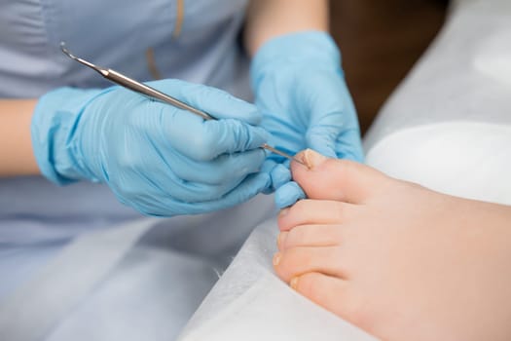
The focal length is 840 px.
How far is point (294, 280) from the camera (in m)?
0.451
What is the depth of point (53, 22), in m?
0.528
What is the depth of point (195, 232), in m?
0.621
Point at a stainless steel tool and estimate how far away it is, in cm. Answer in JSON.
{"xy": [156, 94], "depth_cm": 45.5}
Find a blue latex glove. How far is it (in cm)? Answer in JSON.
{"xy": [153, 146], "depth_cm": 48.4}
